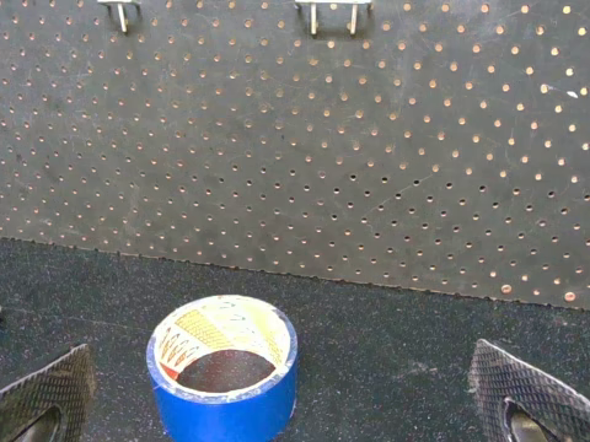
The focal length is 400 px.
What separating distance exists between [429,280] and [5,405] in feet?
1.144

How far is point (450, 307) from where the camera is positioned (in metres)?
0.356

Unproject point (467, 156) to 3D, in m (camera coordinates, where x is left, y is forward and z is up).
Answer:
(-0.135, 0.319, 0.050)

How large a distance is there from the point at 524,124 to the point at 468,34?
78 mm

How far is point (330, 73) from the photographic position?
0.310 metres

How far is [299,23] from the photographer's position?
0.982 ft

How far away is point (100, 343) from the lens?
0.309 m

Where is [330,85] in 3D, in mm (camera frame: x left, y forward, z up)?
(-27, 314, 105)

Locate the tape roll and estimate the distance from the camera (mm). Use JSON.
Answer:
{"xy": [221, 370], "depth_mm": 290}

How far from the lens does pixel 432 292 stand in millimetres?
372

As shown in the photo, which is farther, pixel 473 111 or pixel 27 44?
pixel 27 44

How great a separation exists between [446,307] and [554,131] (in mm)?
163

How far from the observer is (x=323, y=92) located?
0.317m

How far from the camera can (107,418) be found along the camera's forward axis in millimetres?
253

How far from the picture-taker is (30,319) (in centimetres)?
32.8

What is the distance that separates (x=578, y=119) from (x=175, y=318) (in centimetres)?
31.8

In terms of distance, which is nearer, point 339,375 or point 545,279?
point 339,375

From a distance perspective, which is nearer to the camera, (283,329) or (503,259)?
(283,329)
